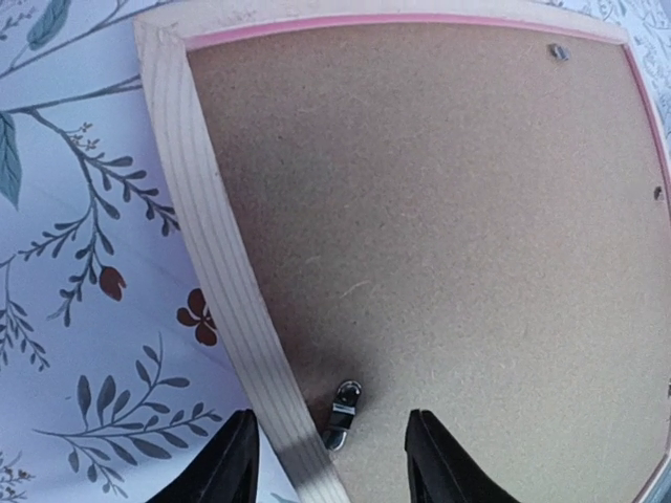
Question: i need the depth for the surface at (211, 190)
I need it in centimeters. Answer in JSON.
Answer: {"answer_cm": 10}

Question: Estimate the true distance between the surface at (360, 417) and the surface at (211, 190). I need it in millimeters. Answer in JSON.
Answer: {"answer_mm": 89}

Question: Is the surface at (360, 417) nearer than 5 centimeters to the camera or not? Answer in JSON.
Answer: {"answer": false}

